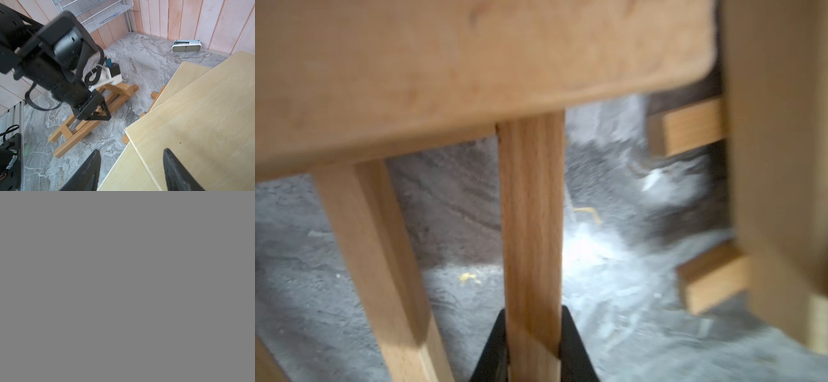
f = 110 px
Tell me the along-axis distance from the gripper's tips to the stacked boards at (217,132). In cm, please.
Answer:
8.6
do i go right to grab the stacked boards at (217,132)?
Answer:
Yes
